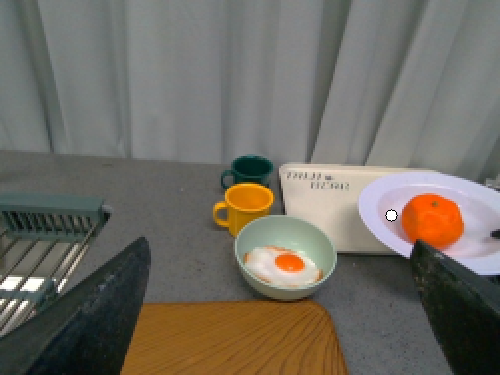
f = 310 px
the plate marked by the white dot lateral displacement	right 212 millimetres
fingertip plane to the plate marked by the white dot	324 millimetres
